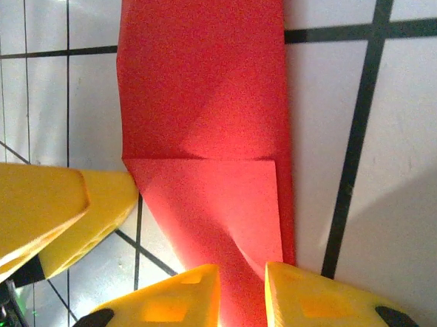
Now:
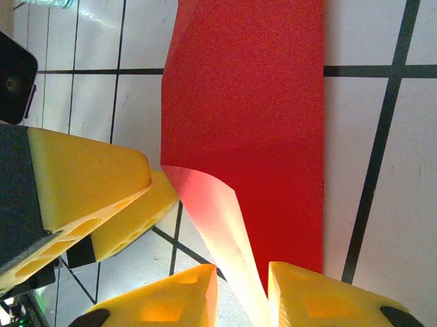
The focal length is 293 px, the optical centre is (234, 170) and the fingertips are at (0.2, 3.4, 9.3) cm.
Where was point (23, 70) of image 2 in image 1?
out of view
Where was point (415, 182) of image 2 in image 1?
[401, 178]
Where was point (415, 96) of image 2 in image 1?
[403, 63]
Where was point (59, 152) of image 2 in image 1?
out of view
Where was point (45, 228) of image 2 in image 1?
out of view
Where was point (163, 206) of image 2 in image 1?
[119, 212]
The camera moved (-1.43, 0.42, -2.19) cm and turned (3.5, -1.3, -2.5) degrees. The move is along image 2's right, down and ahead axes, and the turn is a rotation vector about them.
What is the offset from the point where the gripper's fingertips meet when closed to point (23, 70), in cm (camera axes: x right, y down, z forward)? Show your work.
In image 1: out of view, so can't triangulate
Depth ≈ 15.5 cm
Right of the camera ≈ -11.3 cm
Down from the camera ≈ -5.4 cm
Offset = (right, down, depth) - fingertips = (-11.3, -5.4, 15.5) - (0.2, 3.4, 9.3) = (-11.5, -8.8, 6.2) cm
Between the fingers? no
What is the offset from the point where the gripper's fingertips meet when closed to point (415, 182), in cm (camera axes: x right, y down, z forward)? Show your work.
In image 1: (401, 178)
Lens distortion: small
Without the rotation = (401, 178) rotated by (-3.5, 1.3, 2.5) degrees = (410, 204)
Shift in y = 204 - 182 = 22 px
Pixels from centre = 204 - 170 = 34 px
Depth = (focal length × move down - pixels from centre × move ahead) / shift = (293 × 0.42 - 34 × (-2.19)) / 22 = (123.06 - (-74.46)) / 22 = 197.52 / 22 = 9.0 cm
Right of the camera = (x - centre x) × depth / focal length = (415 - 234) × 9.0 / 293 = 5.6 cm
Down from the camera = (y - centre y) × depth / focal length = (182 - 170) × 9.0 / 293 = 0.4 cm
Offset = (right, down, depth) - fingertips = (5.6, 0.4, 9.0) - (0.2, 3.4, 9.3) = (5.4, -3.0, -0.3) cm
Between the fingers? no
